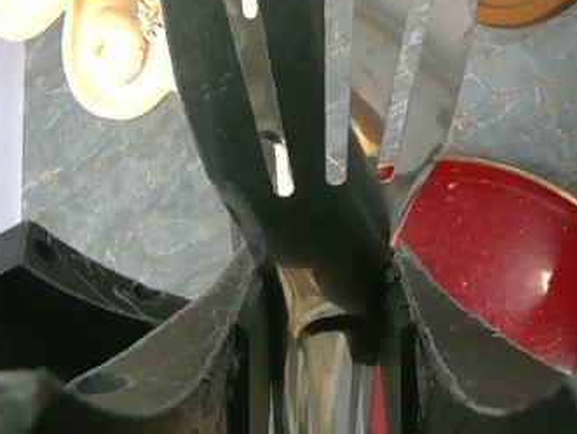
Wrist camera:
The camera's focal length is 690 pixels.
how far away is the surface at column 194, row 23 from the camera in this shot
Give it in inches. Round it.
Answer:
Approx. 4in.
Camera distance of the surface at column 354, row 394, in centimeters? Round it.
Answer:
Approx. 14cm.
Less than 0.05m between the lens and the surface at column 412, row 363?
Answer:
No.
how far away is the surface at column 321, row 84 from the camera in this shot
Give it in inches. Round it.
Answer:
Approx. 4in.
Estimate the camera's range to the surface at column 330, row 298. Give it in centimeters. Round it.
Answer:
Approx. 13cm.
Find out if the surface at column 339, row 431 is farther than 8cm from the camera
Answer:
Yes.
